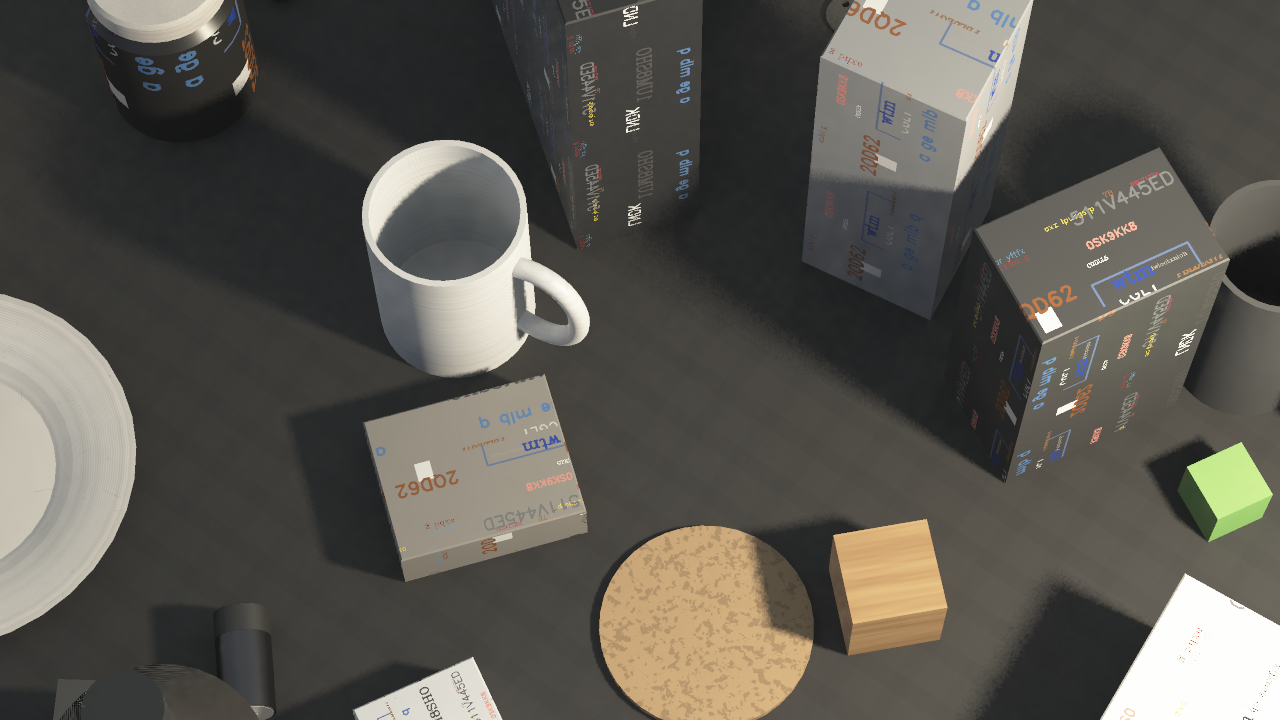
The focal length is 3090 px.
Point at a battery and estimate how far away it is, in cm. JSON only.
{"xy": [246, 654], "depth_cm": 141.2}
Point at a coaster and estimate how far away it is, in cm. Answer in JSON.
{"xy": [706, 626], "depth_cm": 143.9}
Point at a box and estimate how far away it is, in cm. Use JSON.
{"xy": [909, 141], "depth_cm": 136.5}
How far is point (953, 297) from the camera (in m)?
1.51
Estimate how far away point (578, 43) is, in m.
1.34
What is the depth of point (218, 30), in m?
1.47
